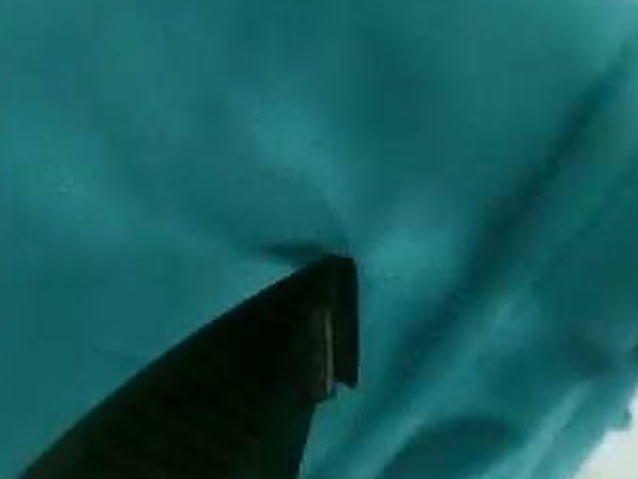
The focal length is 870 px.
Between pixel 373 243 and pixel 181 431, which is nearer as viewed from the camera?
pixel 181 431

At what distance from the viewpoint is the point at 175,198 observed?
136mm

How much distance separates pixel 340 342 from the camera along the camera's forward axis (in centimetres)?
12.7

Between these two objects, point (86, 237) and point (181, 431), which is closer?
point (181, 431)

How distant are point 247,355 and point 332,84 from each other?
0.040m

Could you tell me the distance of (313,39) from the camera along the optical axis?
12.1 cm

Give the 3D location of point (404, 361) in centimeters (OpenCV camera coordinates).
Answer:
(1.4, 2.0, 14.5)

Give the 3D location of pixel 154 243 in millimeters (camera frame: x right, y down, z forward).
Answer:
(-26, 0, 141)

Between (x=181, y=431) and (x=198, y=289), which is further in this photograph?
(x=198, y=289)

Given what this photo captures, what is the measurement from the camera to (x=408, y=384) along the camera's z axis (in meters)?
0.147

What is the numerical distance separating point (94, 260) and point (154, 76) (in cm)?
3.3

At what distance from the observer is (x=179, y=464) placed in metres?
0.094

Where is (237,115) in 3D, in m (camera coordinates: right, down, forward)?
(-0.012, -0.018, 0.128)

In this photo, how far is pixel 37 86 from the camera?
0.422 ft

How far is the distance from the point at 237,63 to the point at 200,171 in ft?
0.060

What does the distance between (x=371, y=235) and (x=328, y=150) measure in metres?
0.015

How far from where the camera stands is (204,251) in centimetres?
14.1

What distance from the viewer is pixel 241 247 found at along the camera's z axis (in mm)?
140

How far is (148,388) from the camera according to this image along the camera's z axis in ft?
0.343

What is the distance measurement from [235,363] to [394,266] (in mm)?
37

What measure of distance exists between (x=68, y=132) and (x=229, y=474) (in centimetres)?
6.2
